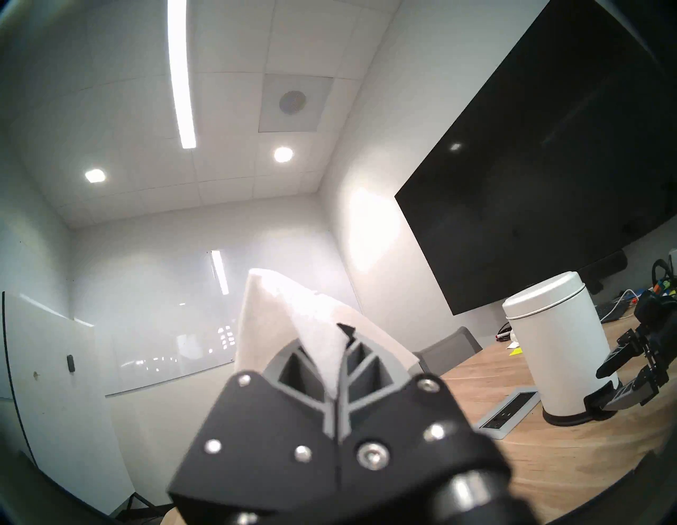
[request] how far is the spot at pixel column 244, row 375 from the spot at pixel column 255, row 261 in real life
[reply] 9.7 feet.
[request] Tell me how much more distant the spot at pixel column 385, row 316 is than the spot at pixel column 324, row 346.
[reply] 8.2 feet.
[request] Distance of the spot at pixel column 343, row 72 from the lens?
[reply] 6.6 feet.
